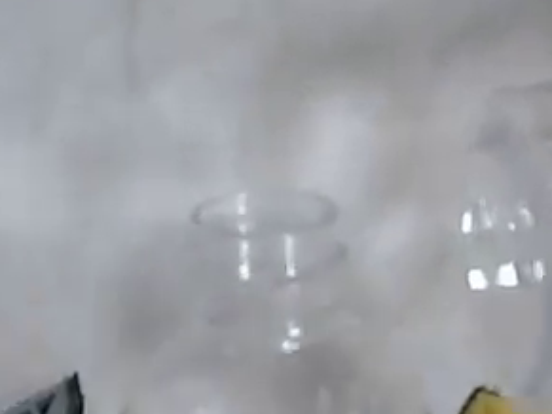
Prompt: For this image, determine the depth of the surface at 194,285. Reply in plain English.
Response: Seen from the camera, the surface at 194,285 lies at a depth of 0.134 m.

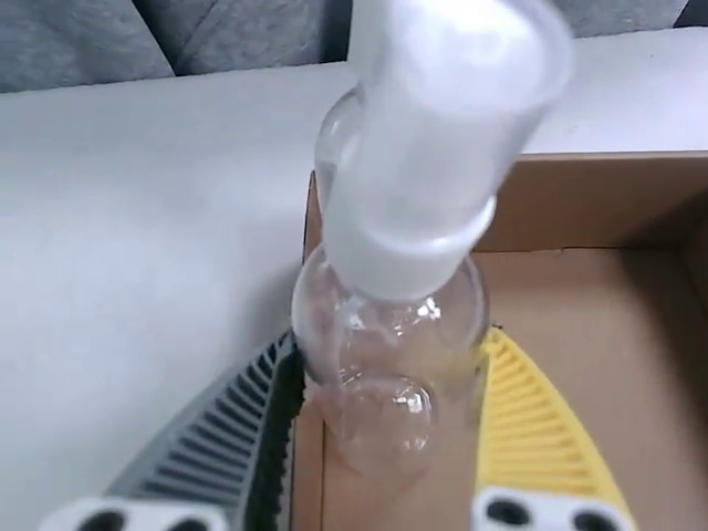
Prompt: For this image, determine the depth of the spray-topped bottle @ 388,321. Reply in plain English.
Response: Seen from the camera, the spray-topped bottle @ 388,321 lies at a depth of 0.102 m.

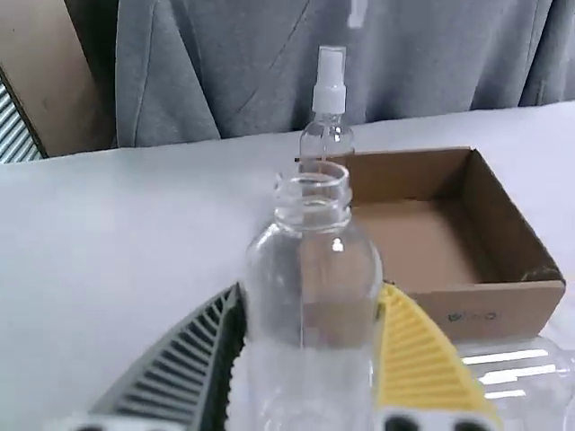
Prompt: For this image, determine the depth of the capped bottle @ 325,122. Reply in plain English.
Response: Seen from the camera, the capped bottle @ 325,122 lies at a depth of 0.320 m.

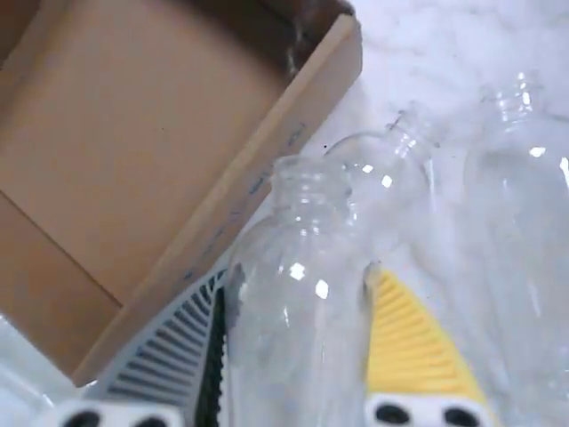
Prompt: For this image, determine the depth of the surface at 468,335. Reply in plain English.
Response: Seen from the camera, the surface at 468,335 lies at a depth of 0.168 m.

